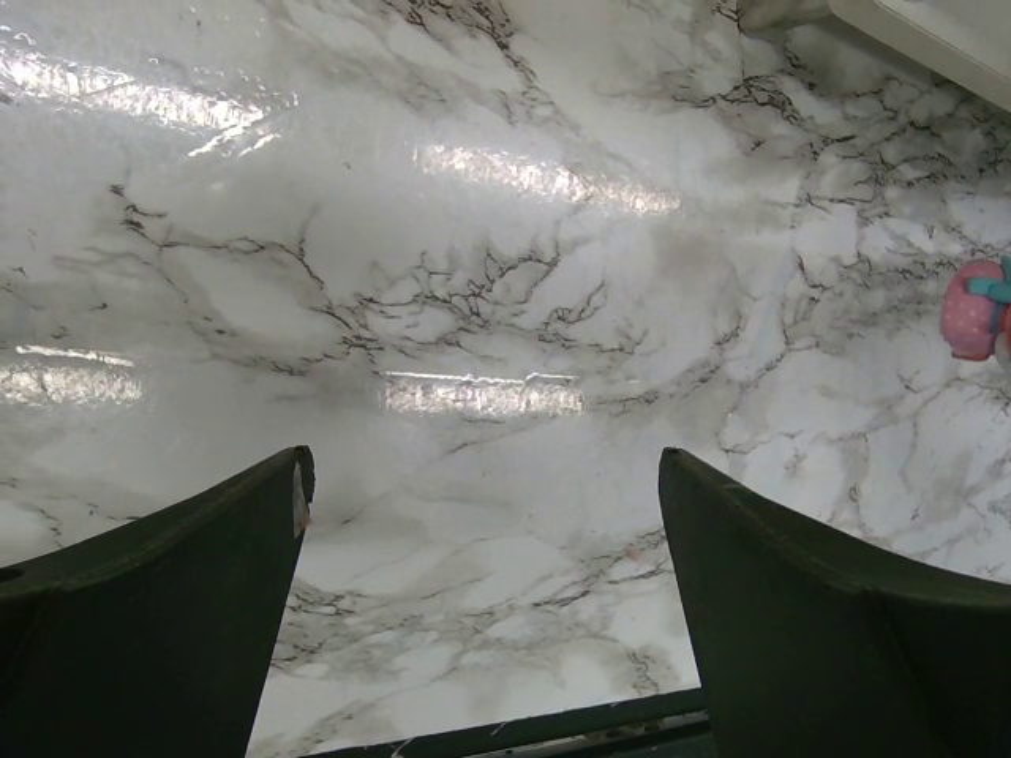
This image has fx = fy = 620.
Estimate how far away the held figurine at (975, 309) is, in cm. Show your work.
Actual size ≈ 3.7 cm
Opposite edges: (975, 259), (975, 360)
Apparent size = 360 − 259 = 101 px
Depth = focal length × actual size / apparent size = 620 × 3.7 / 101 = 22.7 cm
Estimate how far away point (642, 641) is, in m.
0.327
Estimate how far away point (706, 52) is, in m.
0.242
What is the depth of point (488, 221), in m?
0.227
